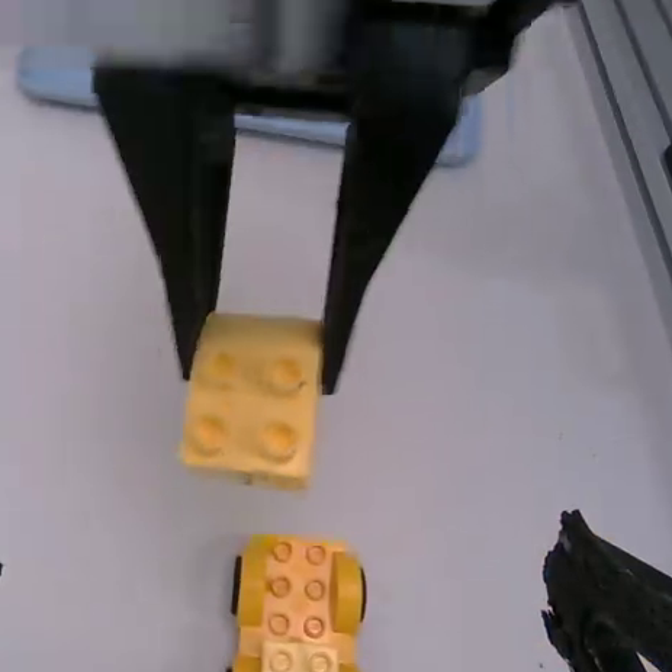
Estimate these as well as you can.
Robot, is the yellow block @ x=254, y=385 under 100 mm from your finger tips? yes
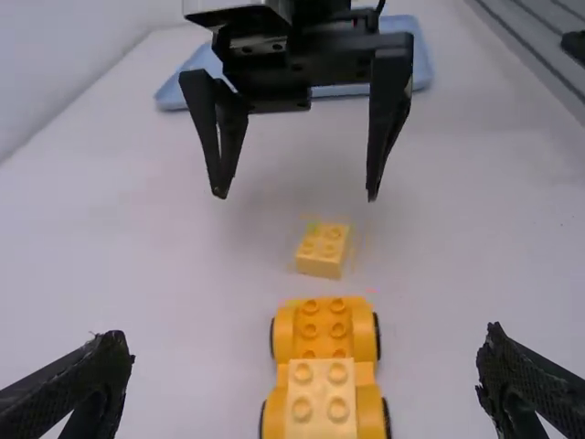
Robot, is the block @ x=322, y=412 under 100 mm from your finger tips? yes
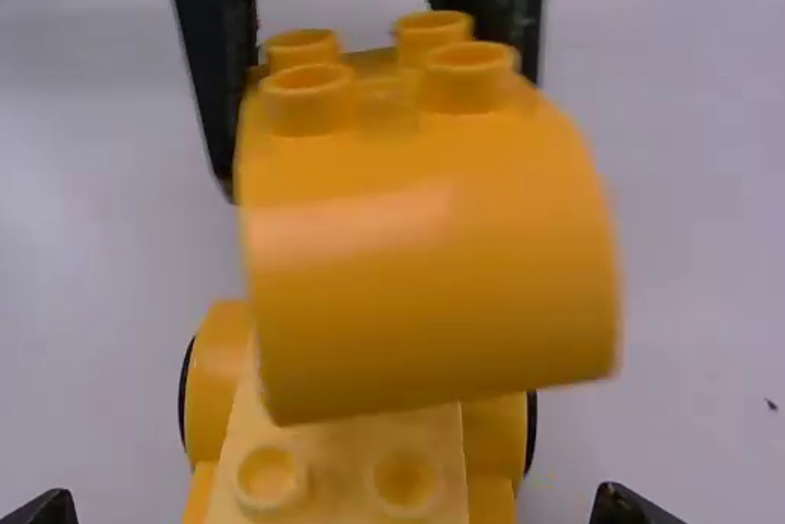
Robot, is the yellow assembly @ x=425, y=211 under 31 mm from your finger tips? no
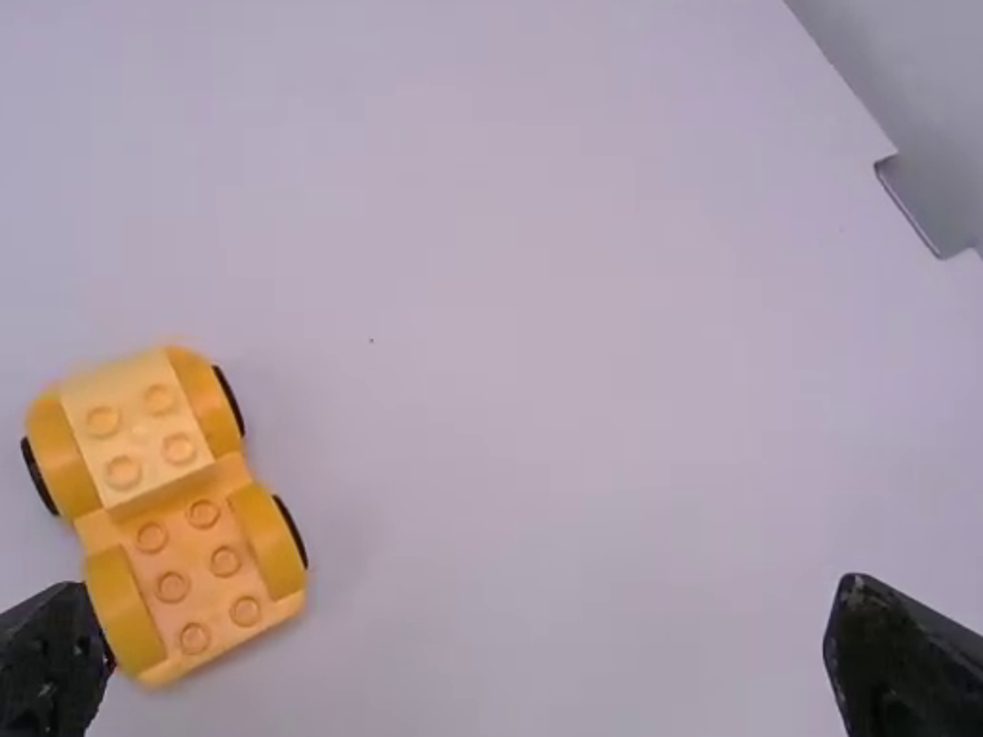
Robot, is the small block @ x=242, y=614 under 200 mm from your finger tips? yes
